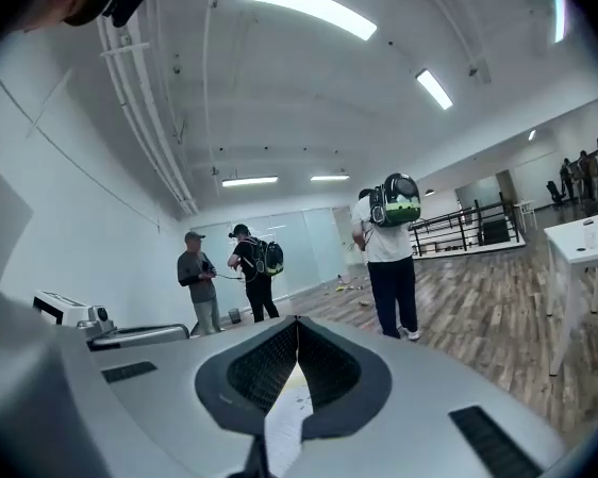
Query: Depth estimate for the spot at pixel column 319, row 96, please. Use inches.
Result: 91.7 in
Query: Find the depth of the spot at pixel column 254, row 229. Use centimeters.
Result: 412.9 cm
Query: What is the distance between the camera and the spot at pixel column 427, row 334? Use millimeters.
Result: 1223 mm
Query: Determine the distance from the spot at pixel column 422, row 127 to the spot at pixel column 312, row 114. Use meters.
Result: 2.864 m
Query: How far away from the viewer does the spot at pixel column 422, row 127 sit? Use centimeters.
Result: 295.9 cm
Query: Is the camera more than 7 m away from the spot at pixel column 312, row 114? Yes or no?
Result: no
